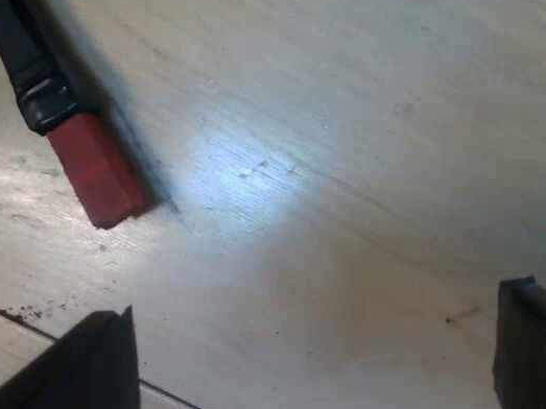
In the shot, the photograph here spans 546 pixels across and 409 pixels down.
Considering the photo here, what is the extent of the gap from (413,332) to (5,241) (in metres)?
0.196

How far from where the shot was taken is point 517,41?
0.279 metres

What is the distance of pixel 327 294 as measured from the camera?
0.969 feet

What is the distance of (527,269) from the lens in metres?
0.285

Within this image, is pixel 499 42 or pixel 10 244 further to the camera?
pixel 10 244

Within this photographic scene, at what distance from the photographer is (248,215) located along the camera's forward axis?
297 mm

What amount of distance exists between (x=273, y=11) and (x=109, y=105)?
8.7 centimetres

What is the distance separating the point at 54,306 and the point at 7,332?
1.03 inches

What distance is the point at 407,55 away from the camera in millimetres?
284

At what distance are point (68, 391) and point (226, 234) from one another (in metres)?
0.212

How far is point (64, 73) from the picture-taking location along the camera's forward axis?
0.908 feet

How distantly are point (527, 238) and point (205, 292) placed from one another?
14.9cm

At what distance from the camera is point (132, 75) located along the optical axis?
298 millimetres

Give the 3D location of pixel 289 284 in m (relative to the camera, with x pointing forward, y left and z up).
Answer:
(0.297, -0.008, -0.037)

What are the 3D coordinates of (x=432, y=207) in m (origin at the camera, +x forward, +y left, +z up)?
(0.287, -0.073, -0.001)

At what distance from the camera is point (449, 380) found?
29.2cm

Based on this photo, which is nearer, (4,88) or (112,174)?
(112,174)

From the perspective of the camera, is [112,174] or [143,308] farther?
[143,308]

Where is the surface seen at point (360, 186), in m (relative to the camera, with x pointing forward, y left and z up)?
(0.290, -0.040, 0.008)

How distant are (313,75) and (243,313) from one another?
0.115 metres

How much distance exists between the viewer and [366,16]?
0.285m
